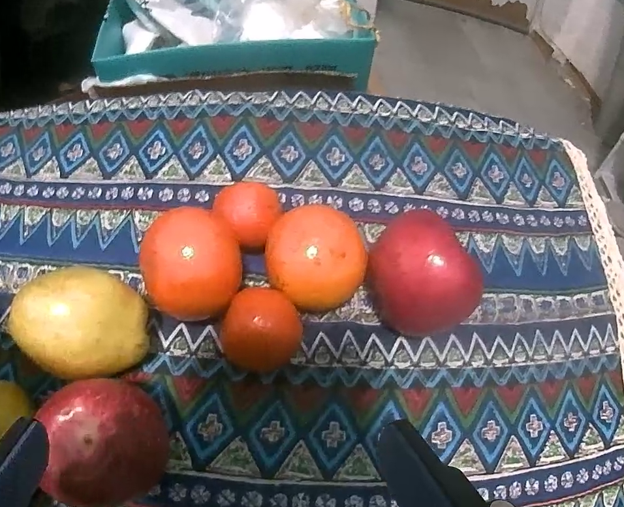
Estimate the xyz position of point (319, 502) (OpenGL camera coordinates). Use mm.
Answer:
(11, -135, -192)

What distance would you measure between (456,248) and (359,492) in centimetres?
14.6

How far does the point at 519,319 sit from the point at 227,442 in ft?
0.725

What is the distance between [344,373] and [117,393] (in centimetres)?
13.6

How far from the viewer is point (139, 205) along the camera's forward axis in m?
0.283

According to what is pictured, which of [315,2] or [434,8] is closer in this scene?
[315,2]

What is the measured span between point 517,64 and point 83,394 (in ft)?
5.173

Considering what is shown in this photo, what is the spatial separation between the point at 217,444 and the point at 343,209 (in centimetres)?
18.6

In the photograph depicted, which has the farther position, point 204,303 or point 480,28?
point 480,28

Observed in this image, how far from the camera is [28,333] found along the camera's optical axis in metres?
0.169

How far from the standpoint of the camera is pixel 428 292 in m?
0.215

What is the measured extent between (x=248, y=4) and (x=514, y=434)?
1.739ft

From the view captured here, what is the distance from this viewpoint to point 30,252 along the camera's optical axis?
24.7 centimetres

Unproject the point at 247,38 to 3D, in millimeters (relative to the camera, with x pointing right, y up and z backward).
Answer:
(-65, 274, -455)

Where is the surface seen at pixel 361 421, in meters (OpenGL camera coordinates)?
(0.033, -0.098, -0.226)

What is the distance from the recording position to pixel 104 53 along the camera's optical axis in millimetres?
428

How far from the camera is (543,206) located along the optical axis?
12.52 inches

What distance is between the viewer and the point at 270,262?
23.2cm

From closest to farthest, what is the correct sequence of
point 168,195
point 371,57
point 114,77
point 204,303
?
point 204,303, point 168,195, point 114,77, point 371,57

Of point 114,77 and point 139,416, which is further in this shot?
point 114,77

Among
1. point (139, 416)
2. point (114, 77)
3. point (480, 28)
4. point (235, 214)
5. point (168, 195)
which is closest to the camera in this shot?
point (139, 416)

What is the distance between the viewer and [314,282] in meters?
0.225

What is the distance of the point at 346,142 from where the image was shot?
1.060ft
